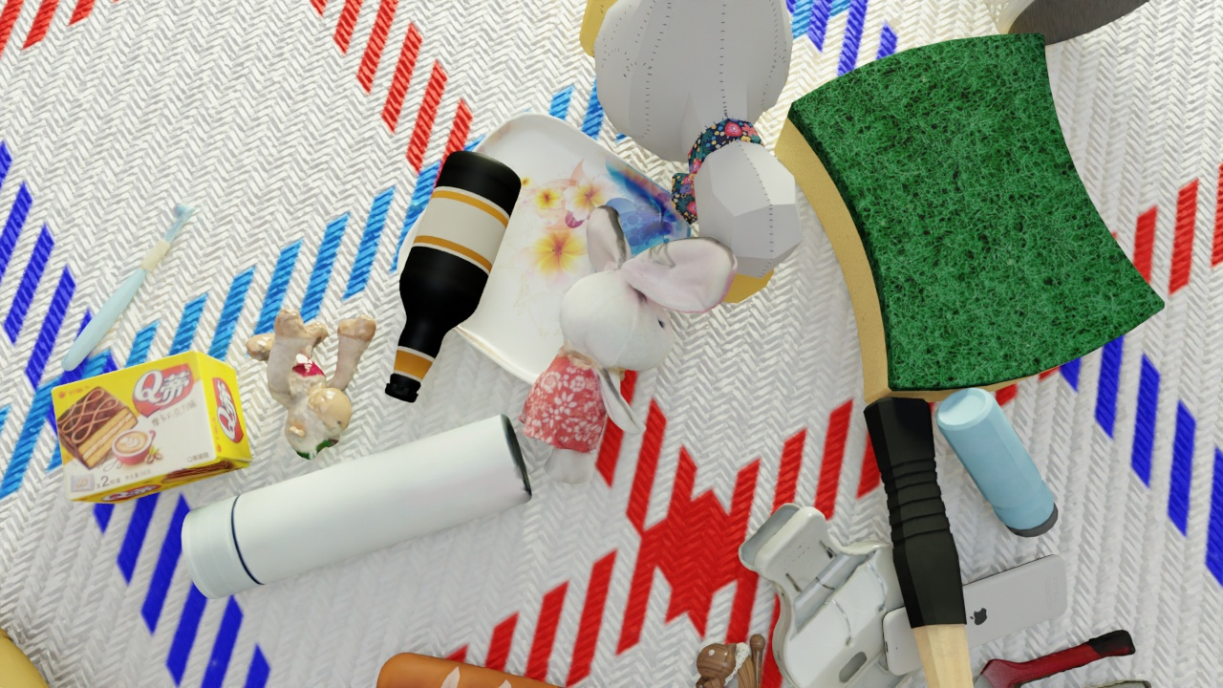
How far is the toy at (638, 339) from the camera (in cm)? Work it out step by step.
Edges: (661, 244), (579, 483)
Actual size across the line of sight ≈ 17.3 cm
Apparent size = sqrt((661 - 579)^2 + (483 - 244)^2) = 253 px
Focal length ≈ 880 px
Distance = focal length * actual size / apparent size = 880 * 17.3 / 253 = 60.2 cm
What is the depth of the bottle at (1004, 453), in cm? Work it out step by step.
Edges: (954, 392), (1041, 534)
Actual size across the line of sight ≈ 11.4 cm
Apparent size = sqrt((1041 - 954)^2 + (534 - 392)^2) = 167 px
Distance = focal length * actual size / apparent size = 880 * 11.4 / 167 = 60.1 cm
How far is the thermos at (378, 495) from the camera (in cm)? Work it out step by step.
Edges: (186, 563), (524, 457)
Actual size across the line of sight ≈ 24.7 cm
Apparent size = sqrt((524 - 186)^2 + (563 - 457)^2) = 354 px
Distance = focal length * actual size / apparent size = 880 * 24.7 / 354 = 61.4 cm
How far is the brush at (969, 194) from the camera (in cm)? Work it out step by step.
Edges: (900, 51), (1021, 379)
Actual size across the line of sight ≈ 25.8 cm
Apparent size = sqrt((1021 - 900)^2 + (379 - 51)^2) = 350 px
Distance = focal length * actual size / apparent size = 880 * 25.8 / 350 = 64.9 cm
